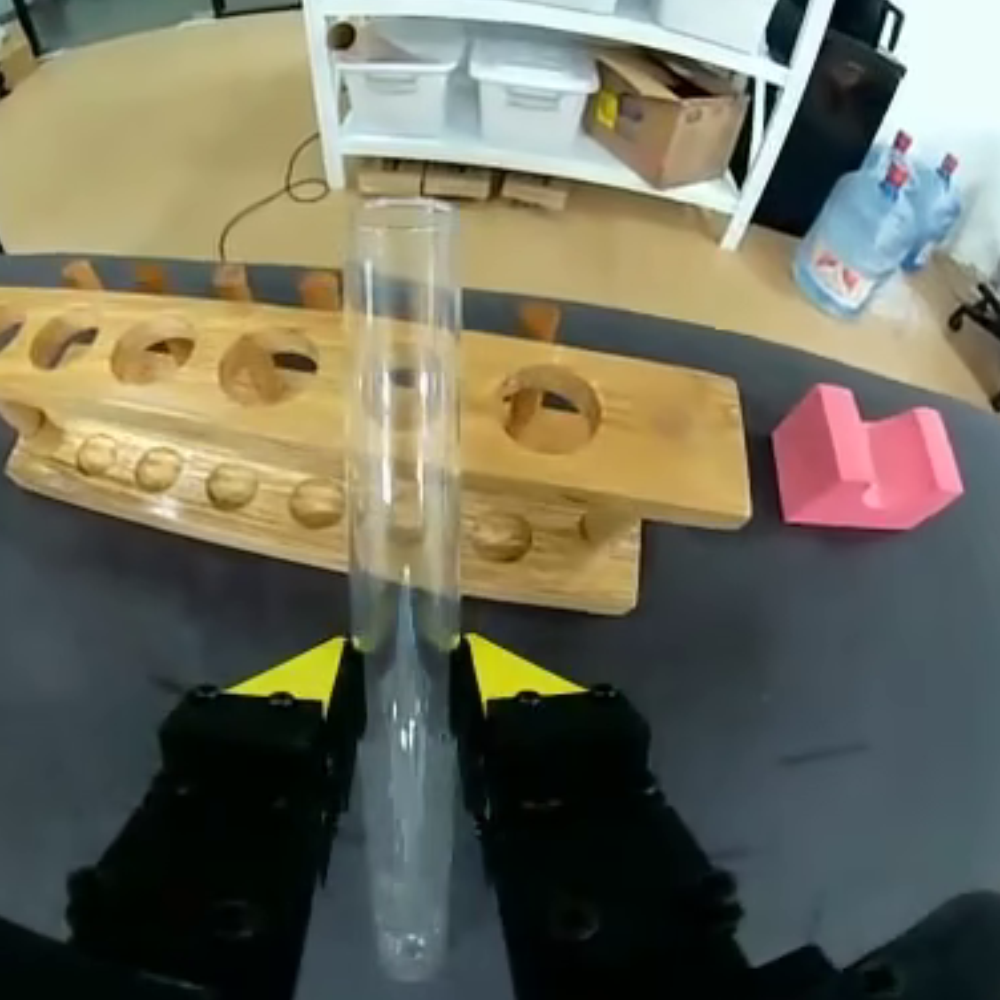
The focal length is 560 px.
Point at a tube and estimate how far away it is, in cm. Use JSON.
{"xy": [397, 291], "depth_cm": 9.3}
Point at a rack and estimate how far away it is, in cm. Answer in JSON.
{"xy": [328, 3], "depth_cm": 97.2}
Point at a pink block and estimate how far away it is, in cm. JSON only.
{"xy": [852, 472], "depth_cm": 15.6}
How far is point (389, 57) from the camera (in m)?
1.15
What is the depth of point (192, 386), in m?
0.11
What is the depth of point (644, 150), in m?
1.19
